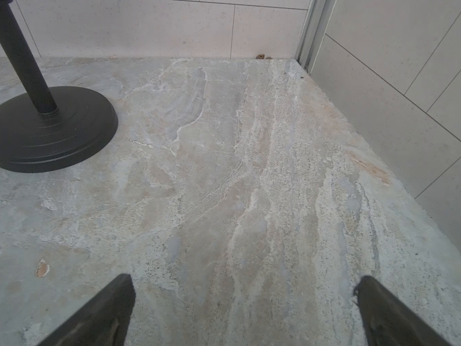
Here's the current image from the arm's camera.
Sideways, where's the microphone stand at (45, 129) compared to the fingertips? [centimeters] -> That's 20.1 cm left.
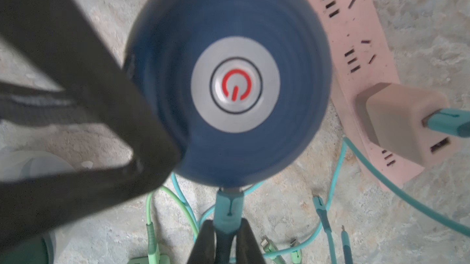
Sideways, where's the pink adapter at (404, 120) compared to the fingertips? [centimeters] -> That's 10.6 cm right.
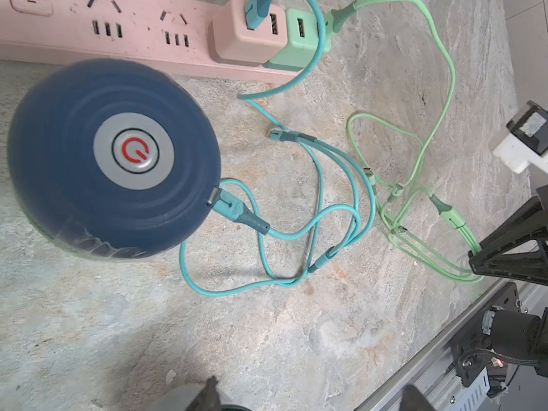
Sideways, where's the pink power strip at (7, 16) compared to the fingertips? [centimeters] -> That's 16.2 cm left.
